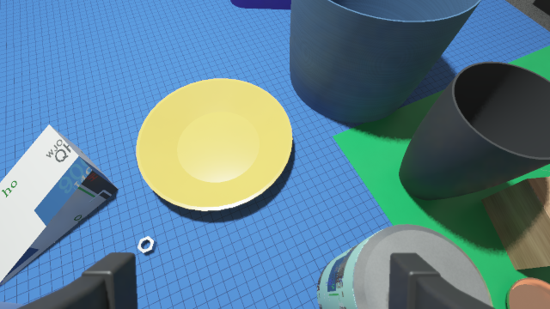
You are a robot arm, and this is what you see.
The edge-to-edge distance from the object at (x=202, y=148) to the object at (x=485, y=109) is 4.3 inches.
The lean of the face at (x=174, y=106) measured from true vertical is 58°.
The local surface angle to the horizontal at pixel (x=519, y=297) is 0°.
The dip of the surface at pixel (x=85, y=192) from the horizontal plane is 90°.
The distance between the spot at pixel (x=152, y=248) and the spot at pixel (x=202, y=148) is 4.4 inches.
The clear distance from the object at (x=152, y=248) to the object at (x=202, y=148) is 1.5 inches.
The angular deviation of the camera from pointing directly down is 28°.
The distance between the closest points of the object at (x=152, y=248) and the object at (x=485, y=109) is 9.6 inches.
